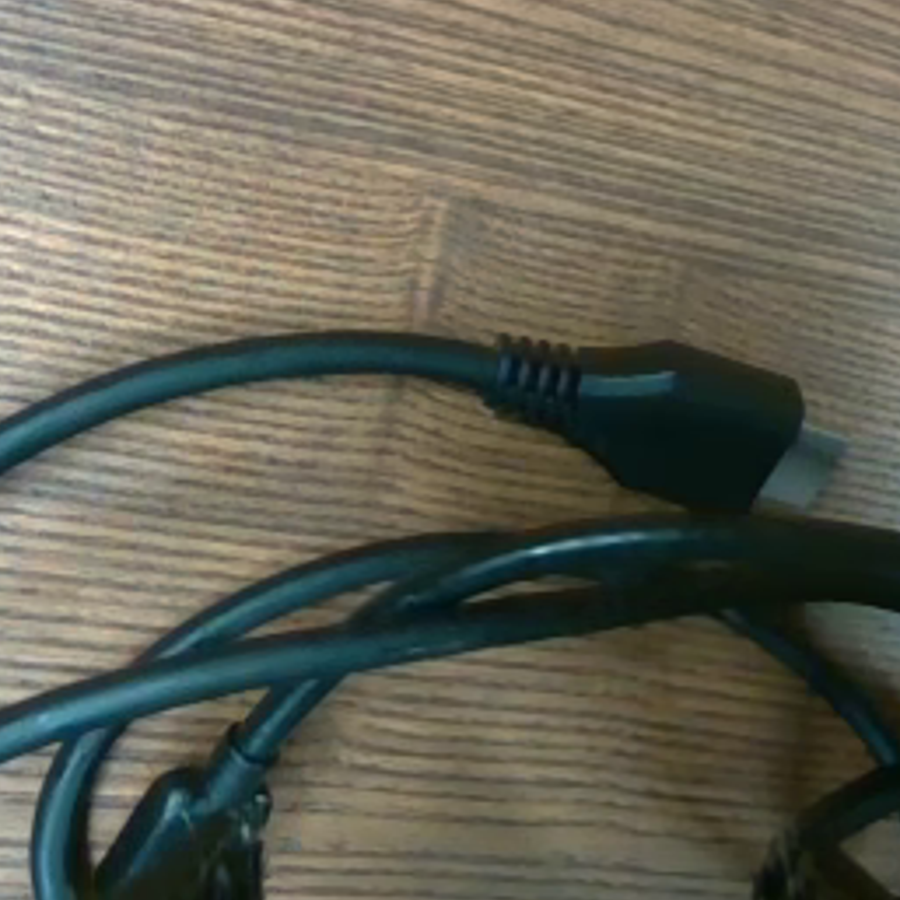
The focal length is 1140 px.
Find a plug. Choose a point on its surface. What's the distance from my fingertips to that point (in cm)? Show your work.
Where the fingertips would meet: at (516, 878), depth ≈ 9.5 cm
Plug: at (684, 418), depth ≈ 15.6 cm
Forward = object depth − fingertip depth = 15.6 − 9.5 = 6.1 cm
Right of the fingertips ≈ 2.2 cm
Down from the fingertips ≈ -4.2 cm
Straight-line distance = √(forward² + right² + down²) = √(6.1² + 2.2² + (-4.2)²) = 7.7 cm
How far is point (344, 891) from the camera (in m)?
0.161
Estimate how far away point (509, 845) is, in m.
0.169
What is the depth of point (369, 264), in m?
0.154
